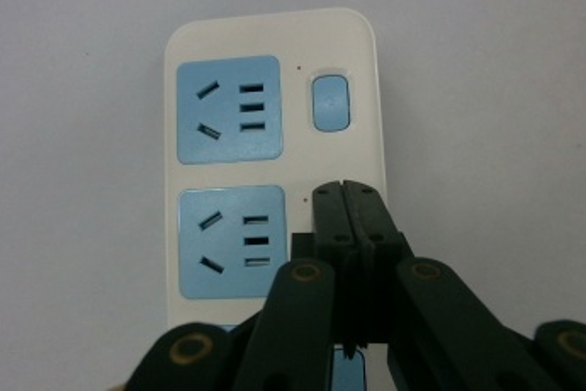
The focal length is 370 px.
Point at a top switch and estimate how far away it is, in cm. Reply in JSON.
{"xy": [332, 99], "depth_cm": 11.6}
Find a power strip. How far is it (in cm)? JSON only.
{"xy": [274, 130], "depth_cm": 11.6}
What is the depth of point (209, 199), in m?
0.115
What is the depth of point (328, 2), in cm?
15.0
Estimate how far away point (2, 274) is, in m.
0.149
